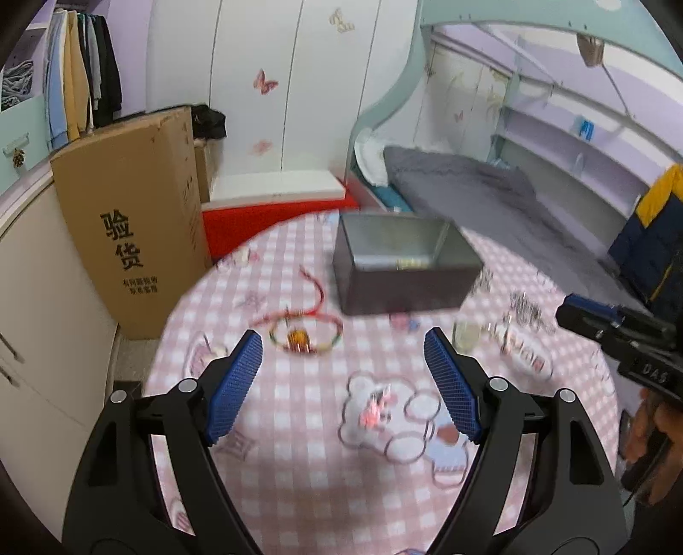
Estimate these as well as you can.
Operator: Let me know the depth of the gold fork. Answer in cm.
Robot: I don't see a gold fork.
Operator: need distance the spot at 203,326 to the spot at 467,337
Answer in cm.
Robot: 26.7 cm
Operator: Distance from camera: which is greater, the spot at 141,371 or the round pink checked table at 299,448?
Robot: the spot at 141,371
Operator: At which pixel can you see a tall cardboard box, and how far away, in cm?
Robot: 137,222, 59.1 cm
